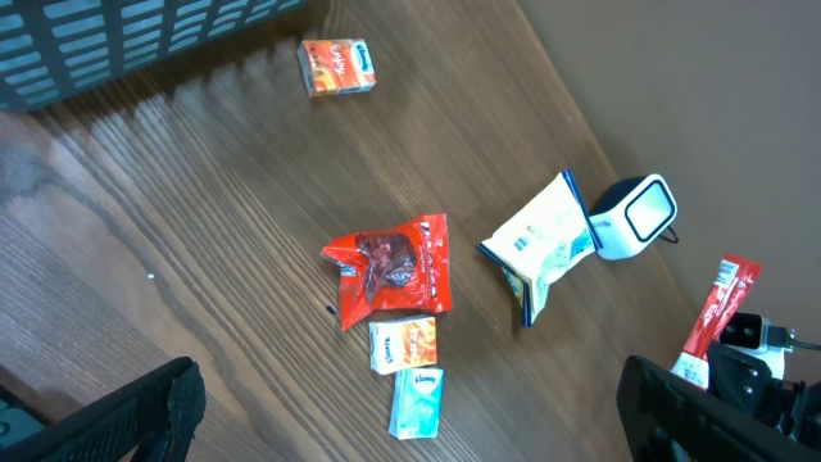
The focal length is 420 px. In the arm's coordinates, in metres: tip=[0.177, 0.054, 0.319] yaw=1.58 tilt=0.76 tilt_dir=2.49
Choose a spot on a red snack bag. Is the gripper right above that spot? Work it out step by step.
Red snack bag: at (394, 261)
Spot straight below the gripper: (226, 303)
Error right in the image ≈ 0.151 m
Error up in the image ≈ 0.043 m
Image right, in the arm's axes = (cos(yaw), sin(yaw)) = (cos(1.58), sin(1.58)) = (-0.009, 1.000)
Image up, in the arm's axes = (-sin(yaw), cos(yaw)) = (-1.000, -0.009)
Move = error right × image right + error up × image up = 0.151 × (-0.009, 1.000) + 0.043 × (-1.000, -0.009) = (-0.044, 0.151) m
Goal = tip + move = (0.177, 0.054) + (-0.044, 0.151) = (0.133, 0.205) m
Distance to move = √((-0.044)² + 0.151²) = 0.157 m
Lined up (within 0.02 m)? 0.157 ≥ 0.02, so no
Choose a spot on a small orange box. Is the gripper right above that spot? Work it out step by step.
Small orange box: at (335, 59)
Spot straight below the gripper: (226, 303)
Error right in the image ≈ 0.087 m
Error up in the image ≈ 0.252 m
Image right, in the arm's axes = (cos(yaw), sin(yaw)) = (cos(1.58), sin(1.58)) = (-0.009, 1.000)
Image up, in the arm's axes = (-sin(yaw), cos(yaw)) = (-1.000, -0.009)
Move = error right × image right + error up × image up = 0.087 × (-0.009, 1.000) + 0.252 × (-1.000, -0.009) = (-0.253, 0.085) m
Goal = tip + move = (0.177, 0.054) + (-0.253, 0.085) = (-0.076, 0.139) m
Distance to move = √((-0.253)² + 0.085²) = 0.267 m
Lined up (within 0.02 m)? 0.267 ≥ 0.02, so no
